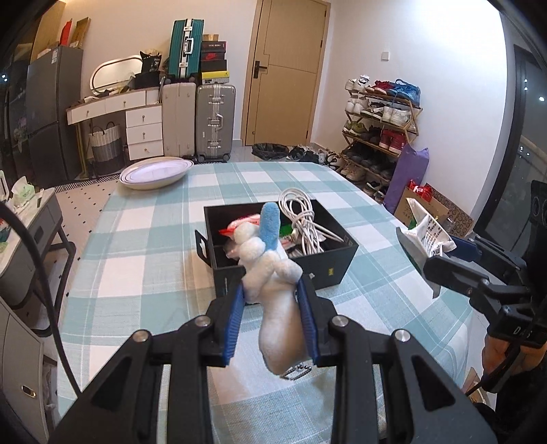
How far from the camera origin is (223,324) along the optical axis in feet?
0.26

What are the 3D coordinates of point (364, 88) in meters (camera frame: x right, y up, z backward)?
(0.772, 1.153, -1.348)

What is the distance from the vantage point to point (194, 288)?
9.94 inches

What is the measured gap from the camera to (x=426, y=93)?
3.362 ft

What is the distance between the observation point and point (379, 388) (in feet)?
0.51

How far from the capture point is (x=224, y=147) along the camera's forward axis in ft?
6.01

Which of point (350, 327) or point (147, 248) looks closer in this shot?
point (350, 327)

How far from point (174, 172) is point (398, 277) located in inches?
21.88

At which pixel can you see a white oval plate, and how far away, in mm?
(156, 172), 494 mm

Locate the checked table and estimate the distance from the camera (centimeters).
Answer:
(143, 246), 29.6 centimeters

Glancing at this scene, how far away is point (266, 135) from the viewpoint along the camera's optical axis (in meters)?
2.42

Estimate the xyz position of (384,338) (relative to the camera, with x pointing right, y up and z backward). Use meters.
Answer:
(0.047, -0.047, -0.069)

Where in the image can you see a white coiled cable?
[304,218]

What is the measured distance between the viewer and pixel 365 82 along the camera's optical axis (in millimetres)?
1341

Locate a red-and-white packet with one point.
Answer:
[251, 219]

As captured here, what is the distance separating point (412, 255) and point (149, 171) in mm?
596

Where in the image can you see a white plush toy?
(273, 283)

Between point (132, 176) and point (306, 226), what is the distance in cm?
46.1

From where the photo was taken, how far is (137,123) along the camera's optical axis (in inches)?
54.64

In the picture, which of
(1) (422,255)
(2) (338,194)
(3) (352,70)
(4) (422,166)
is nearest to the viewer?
(1) (422,255)

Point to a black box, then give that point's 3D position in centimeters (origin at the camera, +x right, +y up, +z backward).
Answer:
[322,268], at (6.1, -5.0, -24.7)

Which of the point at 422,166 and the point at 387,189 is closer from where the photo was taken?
the point at 422,166

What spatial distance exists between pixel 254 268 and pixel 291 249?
0.15 m
